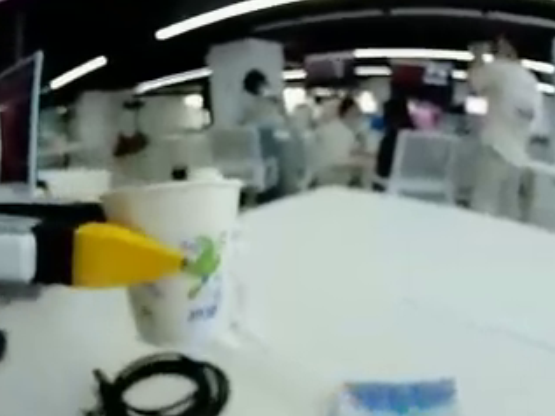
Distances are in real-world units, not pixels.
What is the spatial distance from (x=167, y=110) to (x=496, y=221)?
4998mm

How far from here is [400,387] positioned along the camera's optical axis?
0.266 meters

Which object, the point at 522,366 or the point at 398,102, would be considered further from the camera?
the point at 398,102

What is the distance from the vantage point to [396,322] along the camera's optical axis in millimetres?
410

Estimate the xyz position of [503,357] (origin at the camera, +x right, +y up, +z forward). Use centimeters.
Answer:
(25.8, -14.4, 33.2)

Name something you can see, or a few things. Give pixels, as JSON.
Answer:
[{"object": "black cable coil", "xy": [165, 394]}]

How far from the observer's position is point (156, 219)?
161 millimetres

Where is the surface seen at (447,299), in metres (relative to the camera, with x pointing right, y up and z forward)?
(0.237, -0.112, 0.462)

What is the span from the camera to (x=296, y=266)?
0.572 metres

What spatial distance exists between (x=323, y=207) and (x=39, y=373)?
2.449ft

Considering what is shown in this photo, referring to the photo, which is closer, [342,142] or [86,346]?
[86,346]

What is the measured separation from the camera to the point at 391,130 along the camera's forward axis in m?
2.350

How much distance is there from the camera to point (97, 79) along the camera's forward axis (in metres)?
4.999

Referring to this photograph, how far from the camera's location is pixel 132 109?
5.024 m

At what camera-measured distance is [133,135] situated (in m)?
4.996

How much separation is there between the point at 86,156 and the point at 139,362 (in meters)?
5.151

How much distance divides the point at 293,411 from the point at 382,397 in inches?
2.98

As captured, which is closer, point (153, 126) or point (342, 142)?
point (342, 142)
